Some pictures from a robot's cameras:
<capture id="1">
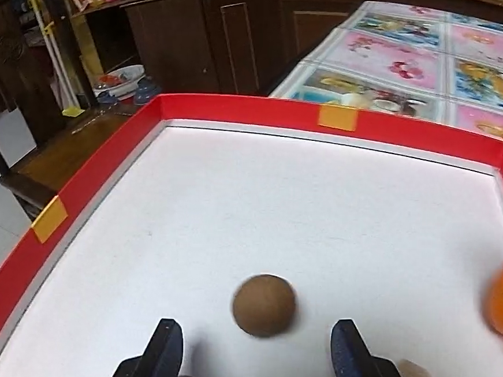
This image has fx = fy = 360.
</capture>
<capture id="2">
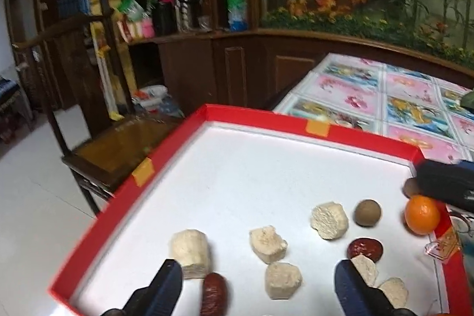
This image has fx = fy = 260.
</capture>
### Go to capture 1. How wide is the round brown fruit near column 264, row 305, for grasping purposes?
around 26 mm

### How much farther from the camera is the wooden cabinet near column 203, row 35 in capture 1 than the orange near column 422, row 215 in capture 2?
1077 mm

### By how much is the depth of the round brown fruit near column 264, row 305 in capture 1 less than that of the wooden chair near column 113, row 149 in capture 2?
685 mm

